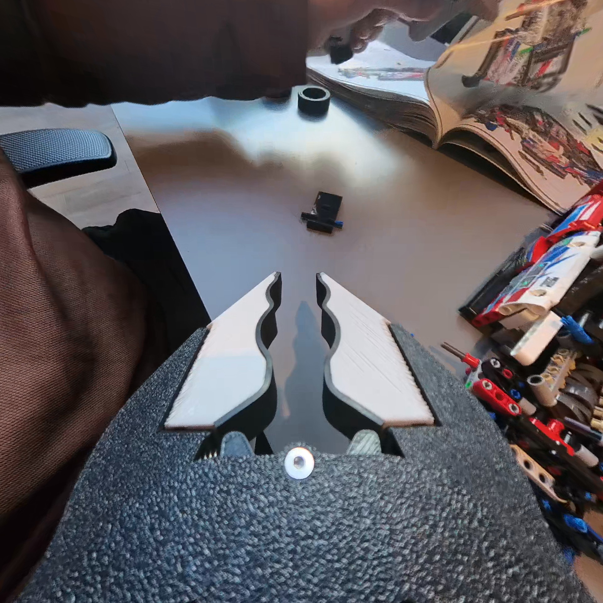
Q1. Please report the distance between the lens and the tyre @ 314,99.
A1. 12.7 inches

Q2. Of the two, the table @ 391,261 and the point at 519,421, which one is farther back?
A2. The table @ 391,261

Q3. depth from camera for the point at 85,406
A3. 6.3 inches

